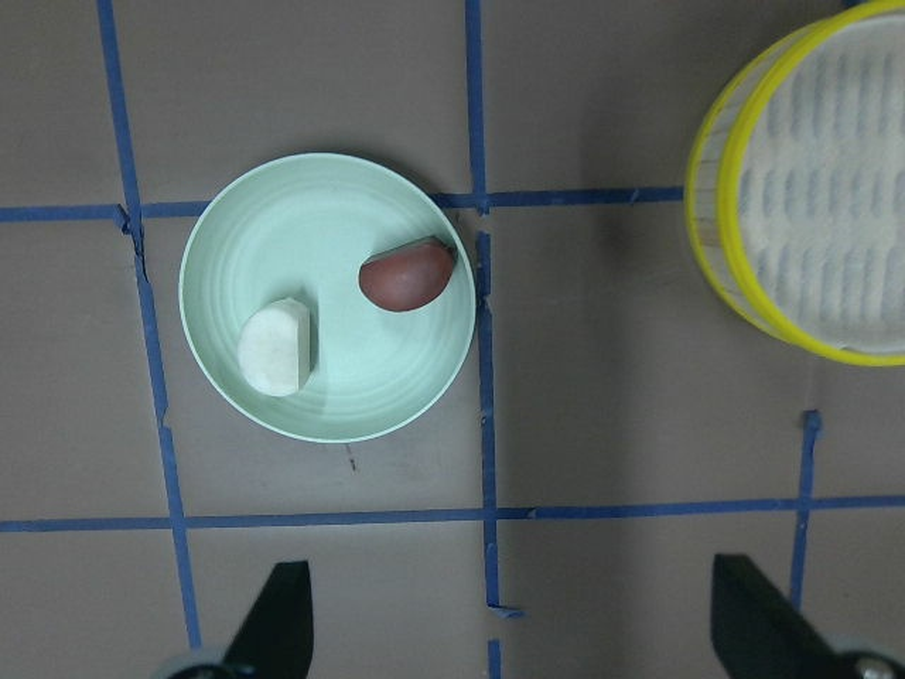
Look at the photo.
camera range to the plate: 0.45 m
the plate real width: 0.20 m
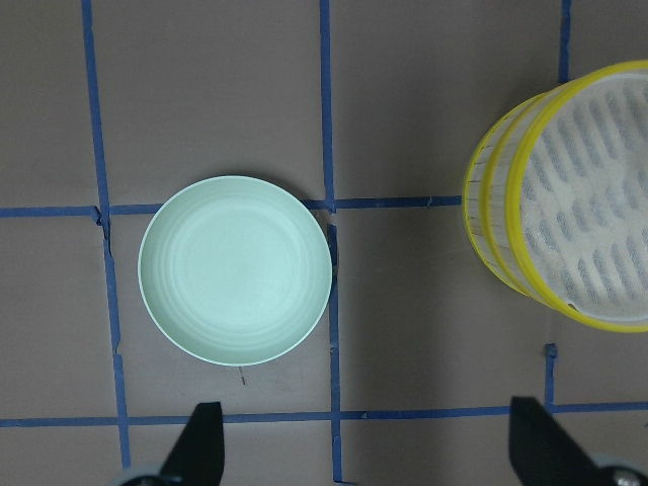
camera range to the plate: 0.50 m
